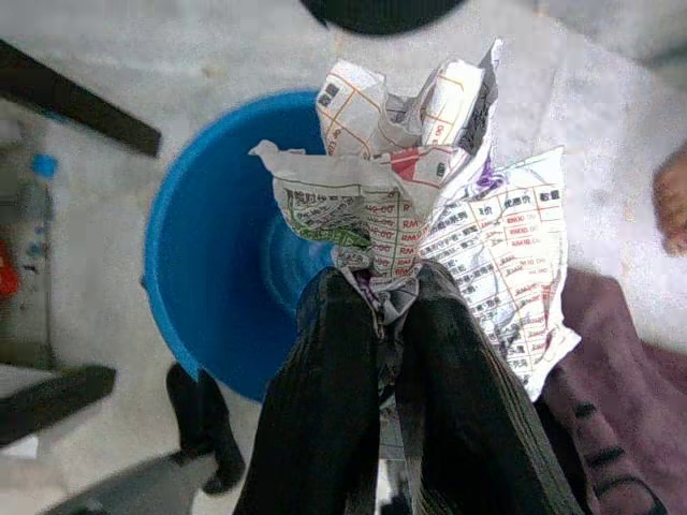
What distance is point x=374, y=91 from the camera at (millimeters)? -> 81 millimetres from the camera.
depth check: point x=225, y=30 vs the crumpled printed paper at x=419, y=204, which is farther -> Farther: point x=225, y=30
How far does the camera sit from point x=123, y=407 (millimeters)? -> I'd say 615 millimetres.
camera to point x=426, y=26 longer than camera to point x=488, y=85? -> Yes.
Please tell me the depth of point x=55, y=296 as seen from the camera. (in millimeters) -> Close to 615 millimetres.
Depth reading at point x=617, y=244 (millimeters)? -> Roughly 592 millimetres.
